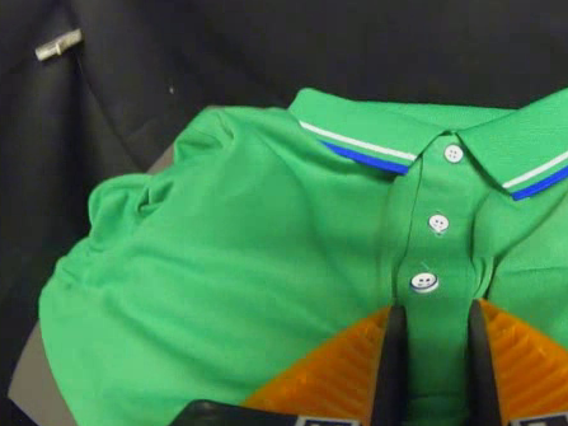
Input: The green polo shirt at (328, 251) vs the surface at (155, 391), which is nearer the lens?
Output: surface at (155, 391)
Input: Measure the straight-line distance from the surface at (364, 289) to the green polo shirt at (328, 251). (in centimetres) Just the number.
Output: 2.4
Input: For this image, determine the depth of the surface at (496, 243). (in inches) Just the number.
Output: 5.6
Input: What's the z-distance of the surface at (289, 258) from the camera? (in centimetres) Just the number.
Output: 16.8
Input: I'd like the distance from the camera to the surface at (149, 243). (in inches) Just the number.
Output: 7.2
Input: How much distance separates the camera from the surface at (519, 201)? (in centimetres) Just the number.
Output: 14.9
